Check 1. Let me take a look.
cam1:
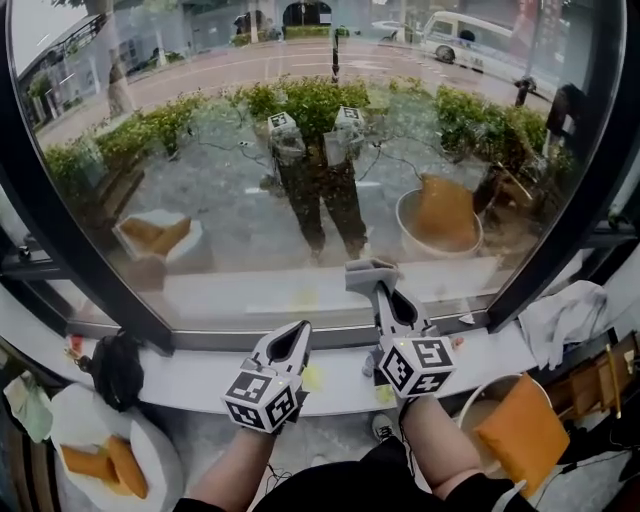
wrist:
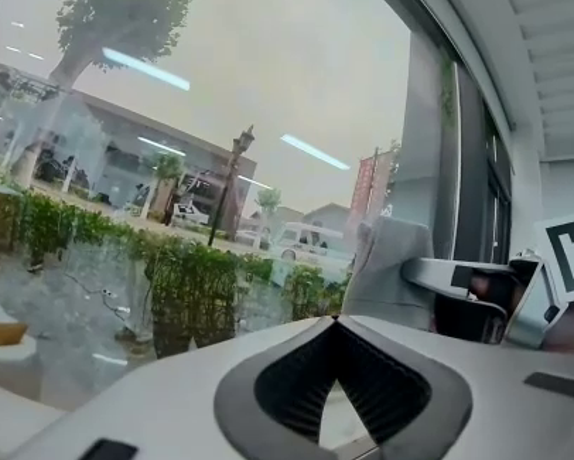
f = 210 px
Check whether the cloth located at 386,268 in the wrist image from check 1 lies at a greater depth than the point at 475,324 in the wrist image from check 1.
Yes.
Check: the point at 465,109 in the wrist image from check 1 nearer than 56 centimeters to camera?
No.
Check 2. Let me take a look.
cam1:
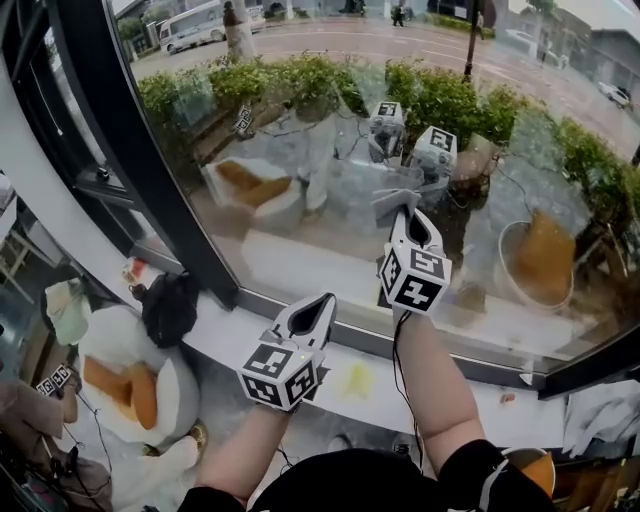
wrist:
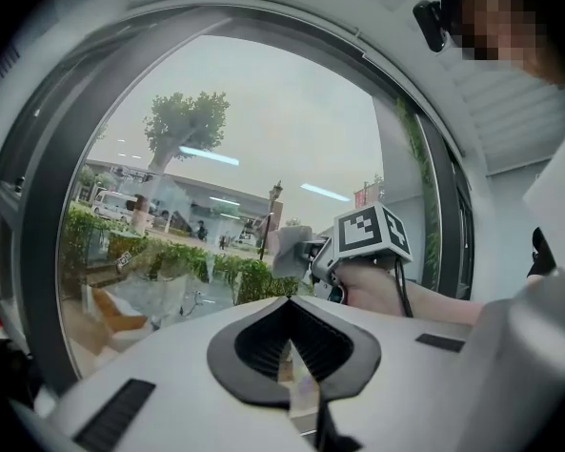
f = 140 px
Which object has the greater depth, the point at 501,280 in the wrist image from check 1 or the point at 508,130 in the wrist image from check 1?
point at 508,130 in the wrist image from check 1
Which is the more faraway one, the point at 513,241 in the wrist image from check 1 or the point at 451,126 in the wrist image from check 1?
point at 513,241 in the wrist image from check 1
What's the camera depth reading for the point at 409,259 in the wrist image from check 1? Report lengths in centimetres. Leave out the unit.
18.6
